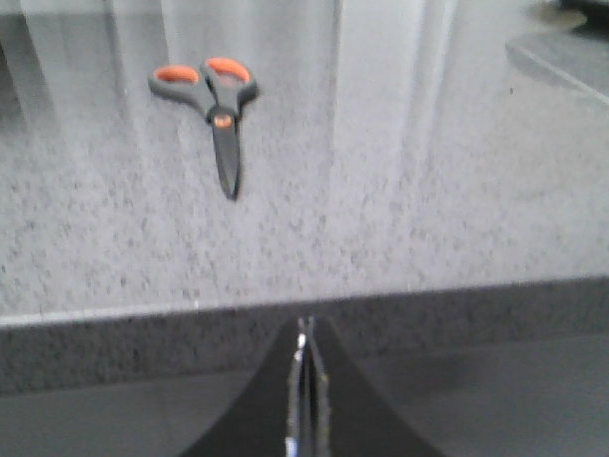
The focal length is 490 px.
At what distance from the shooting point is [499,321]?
0.741 feet

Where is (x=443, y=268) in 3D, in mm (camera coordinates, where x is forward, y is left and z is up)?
(219, -62, -18)

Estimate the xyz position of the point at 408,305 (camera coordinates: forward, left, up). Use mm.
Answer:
(212, -45, -33)

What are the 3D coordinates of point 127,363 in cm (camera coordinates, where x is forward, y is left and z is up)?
(20.6, 7.4, -5.6)

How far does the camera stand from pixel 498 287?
0.702 feet

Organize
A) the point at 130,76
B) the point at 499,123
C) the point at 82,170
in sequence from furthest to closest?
1. the point at 130,76
2. the point at 499,123
3. the point at 82,170

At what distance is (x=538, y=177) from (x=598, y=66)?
261 millimetres

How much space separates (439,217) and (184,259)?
129mm

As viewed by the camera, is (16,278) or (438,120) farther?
(438,120)

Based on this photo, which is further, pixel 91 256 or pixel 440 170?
pixel 440 170

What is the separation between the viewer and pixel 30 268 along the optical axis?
8.28 inches

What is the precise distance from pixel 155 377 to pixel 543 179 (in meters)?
0.23

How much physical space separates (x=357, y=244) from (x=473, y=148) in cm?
13.4

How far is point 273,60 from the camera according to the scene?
45.1 centimetres

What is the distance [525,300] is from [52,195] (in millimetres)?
238

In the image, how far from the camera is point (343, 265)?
0.715 ft

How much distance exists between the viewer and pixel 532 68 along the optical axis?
45.4 centimetres

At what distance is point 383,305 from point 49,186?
187 millimetres

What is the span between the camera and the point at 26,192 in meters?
0.26

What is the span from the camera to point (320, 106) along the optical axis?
36.6 cm

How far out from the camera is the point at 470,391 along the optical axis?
249mm

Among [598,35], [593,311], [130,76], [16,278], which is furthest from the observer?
[598,35]

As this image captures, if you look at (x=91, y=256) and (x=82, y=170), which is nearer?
(x=91, y=256)
